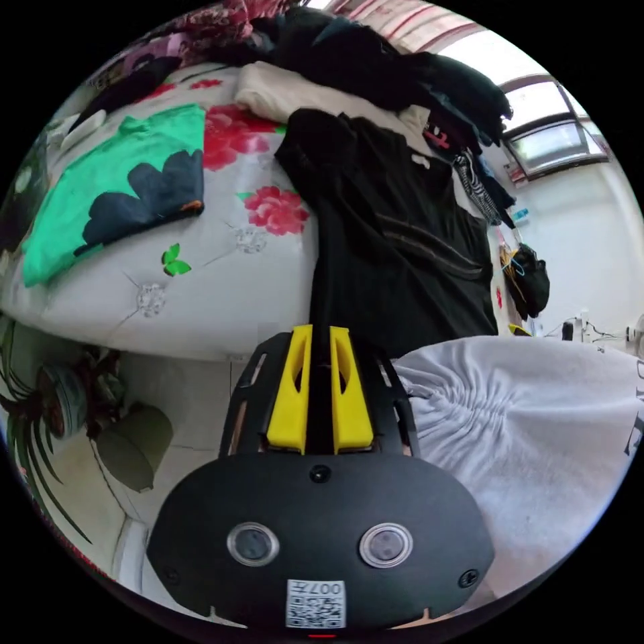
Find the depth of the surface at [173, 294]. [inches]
6.1
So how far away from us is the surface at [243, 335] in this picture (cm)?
19.0
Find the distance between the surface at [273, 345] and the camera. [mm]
101
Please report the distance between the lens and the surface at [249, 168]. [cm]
19.5
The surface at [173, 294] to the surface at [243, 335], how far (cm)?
8.7
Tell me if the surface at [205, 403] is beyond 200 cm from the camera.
no
